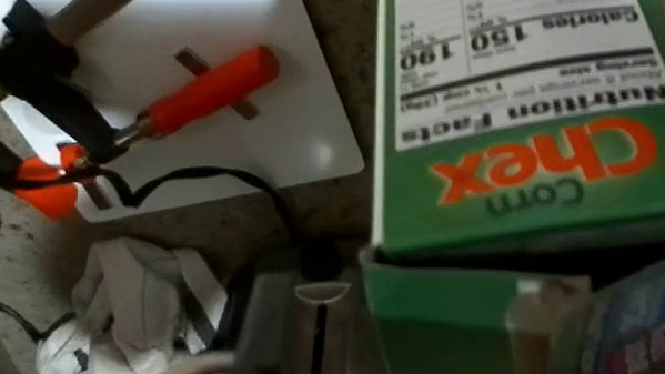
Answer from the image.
- farther item, the surface at (60, 118) vs the surface at (636, 27): The surface at (60, 118)
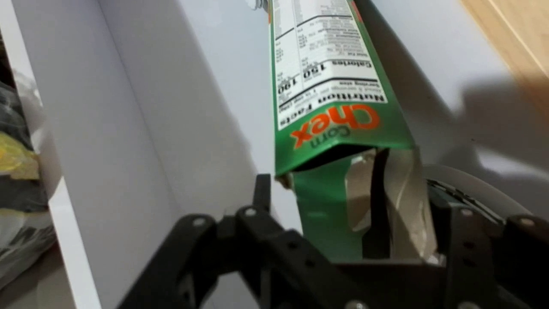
- farther item, the surface at (437, 94) vs the surface at (179, 80): The surface at (179, 80)
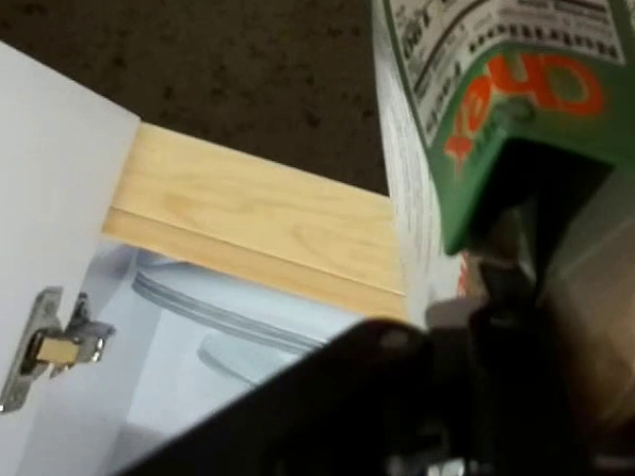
- farther item, the surface at (436, 279) vs the surface at (165, 260): The surface at (165, 260)
